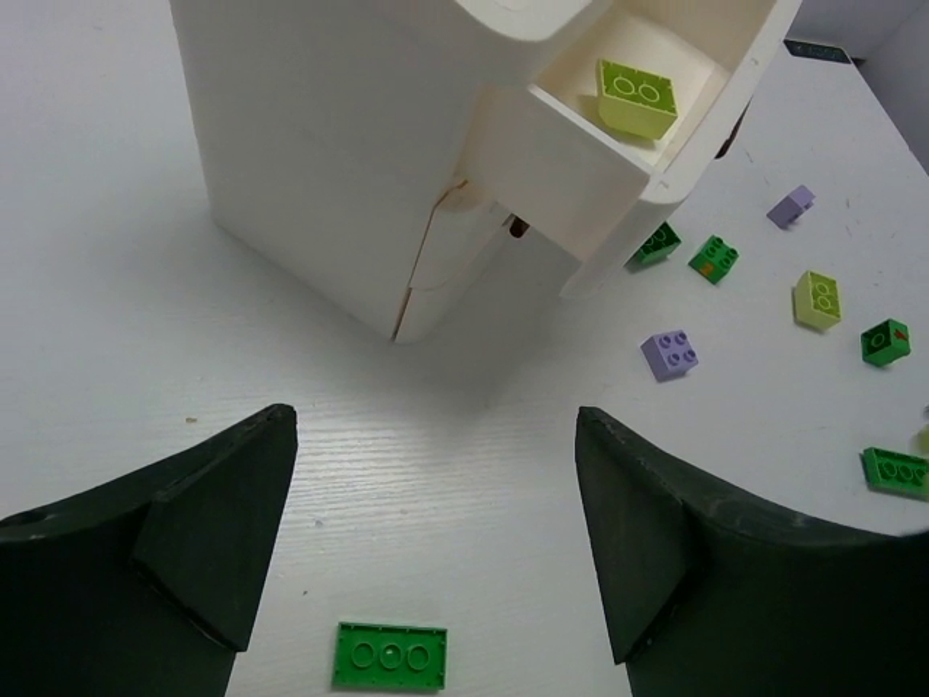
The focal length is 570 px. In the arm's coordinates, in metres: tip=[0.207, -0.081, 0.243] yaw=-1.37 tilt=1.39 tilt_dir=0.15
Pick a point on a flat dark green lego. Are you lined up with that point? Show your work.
Flat dark green lego: at (389, 657)
Spot straight below the gripper: (342, 559)
Offset right in the picture ≈ 0.031 m
Offset up in the picture ≈ -0.053 m
Picture right, in the arm's axes = (cos(yaw), sin(yaw)) = (cos(-1.37), sin(-1.37)) = (0.199, -0.980)
Picture up, in the arm's axes = (-sin(yaw), cos(yaw)) = (0.980, 0.199)
Move = offset right × picture right + offset up × picture up = 0.031 × (0.199, -0.980) + (-0.053) × (0.980, 0.199) = (-0.046, -0.041) m
Target = tip + move = (0.207, -0.081) + (-0.046, -0.041) = (0.161, -0.122) m
Distance to move = √((-0.046)² + (-0.041)²) = 0.062 m
Lined up (within 0.02 m)? 0.062 ≥ 0.02, so no
